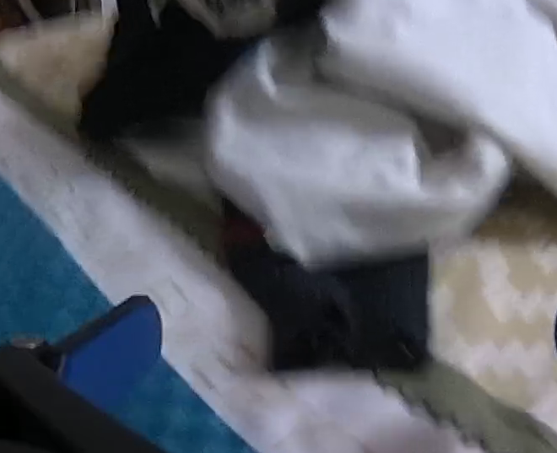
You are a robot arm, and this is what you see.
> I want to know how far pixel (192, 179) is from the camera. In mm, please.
272 mm
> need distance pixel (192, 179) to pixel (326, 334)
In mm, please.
113 mm
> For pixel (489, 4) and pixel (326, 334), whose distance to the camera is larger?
pixel (489, 4)
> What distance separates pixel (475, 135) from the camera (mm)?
215 mm
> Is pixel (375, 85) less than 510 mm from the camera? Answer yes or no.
yes
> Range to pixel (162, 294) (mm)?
226 mm
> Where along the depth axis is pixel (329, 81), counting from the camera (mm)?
235 mm
